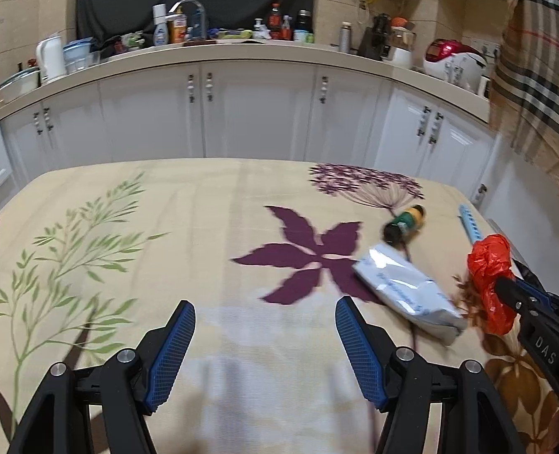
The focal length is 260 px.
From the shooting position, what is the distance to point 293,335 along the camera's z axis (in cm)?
15.7

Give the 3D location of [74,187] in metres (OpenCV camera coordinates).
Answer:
(-0.296, -0.063, 0.278)

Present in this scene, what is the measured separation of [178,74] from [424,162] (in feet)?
3.155

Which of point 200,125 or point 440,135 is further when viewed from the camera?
point 200,125

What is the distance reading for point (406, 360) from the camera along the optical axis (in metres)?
0.069

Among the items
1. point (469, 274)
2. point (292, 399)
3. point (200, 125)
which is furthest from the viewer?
point (200, 125)

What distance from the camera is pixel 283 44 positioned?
1.177 meters

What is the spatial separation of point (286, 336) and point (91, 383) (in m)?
0.122

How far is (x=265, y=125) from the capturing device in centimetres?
98.8

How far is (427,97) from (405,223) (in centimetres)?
79.6

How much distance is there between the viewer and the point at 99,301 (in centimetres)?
15.3

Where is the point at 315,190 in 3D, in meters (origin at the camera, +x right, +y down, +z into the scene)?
(0.043, -0.043, 0.295)

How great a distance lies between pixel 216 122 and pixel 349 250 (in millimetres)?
901

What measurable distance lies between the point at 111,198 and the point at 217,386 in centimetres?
24.9

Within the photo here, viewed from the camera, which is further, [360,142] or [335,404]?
[360,142]

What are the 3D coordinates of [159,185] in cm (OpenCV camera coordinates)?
(-14.5, -5.2, 28.3)

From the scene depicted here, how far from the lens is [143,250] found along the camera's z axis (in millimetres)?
201

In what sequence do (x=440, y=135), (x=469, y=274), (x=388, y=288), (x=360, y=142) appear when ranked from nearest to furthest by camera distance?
(x=388, y=288) → (x=469, y=274) → (x=440, y=135) → (x=360, y=142)

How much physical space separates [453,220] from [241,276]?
0.275m

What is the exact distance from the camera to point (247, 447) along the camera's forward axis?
0.320 ft

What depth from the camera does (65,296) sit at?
0.150 meters

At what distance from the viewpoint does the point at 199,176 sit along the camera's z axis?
0.303 meters

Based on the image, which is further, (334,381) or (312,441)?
(334,381)
